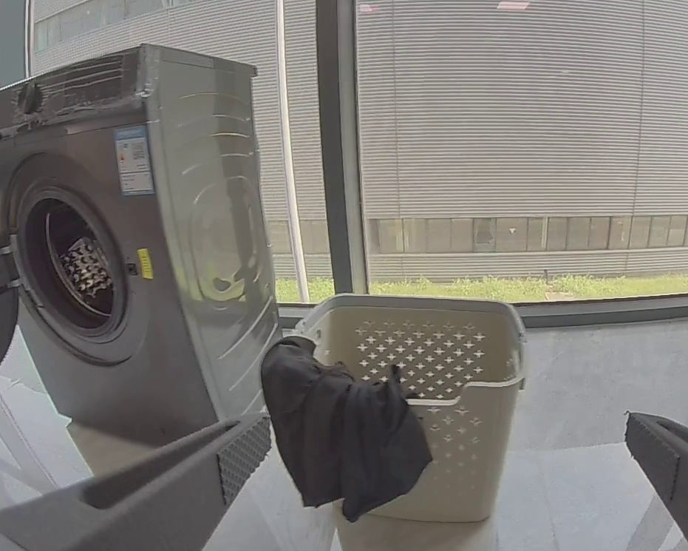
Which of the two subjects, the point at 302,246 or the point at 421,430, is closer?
the point at 421,430

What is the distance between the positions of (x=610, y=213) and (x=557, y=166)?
0.815 feet

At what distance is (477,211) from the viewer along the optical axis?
1.111 metres

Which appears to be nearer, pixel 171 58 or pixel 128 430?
pixel 171 58

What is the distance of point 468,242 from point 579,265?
390 mm

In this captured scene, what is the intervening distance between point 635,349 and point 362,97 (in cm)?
113.3

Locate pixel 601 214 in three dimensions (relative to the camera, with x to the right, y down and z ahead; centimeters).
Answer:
(80.2, -18.0, 101.9)

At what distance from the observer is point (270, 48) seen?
1068 mm

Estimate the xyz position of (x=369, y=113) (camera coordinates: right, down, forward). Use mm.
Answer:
(63, -472, 1068)

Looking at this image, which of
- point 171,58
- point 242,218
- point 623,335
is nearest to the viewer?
point 171,58

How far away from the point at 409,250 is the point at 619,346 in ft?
2.419

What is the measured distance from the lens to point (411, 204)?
1.150m

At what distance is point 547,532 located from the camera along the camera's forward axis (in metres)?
0.564

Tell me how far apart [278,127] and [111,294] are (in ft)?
2.184

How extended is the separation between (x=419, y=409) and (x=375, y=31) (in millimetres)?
990

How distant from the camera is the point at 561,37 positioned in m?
0.842

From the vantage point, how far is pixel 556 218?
1.061 meters

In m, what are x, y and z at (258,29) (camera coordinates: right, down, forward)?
(-0.298, -0.739, 1.055)

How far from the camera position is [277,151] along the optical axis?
118.3 centimetres

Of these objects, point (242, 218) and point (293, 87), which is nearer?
point (242, 218)

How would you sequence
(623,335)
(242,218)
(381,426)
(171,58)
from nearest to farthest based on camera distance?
(381,426) < (171,58) < (242,218) < (623,335)

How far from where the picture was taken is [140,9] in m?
1.125

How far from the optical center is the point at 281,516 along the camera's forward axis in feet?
2.321
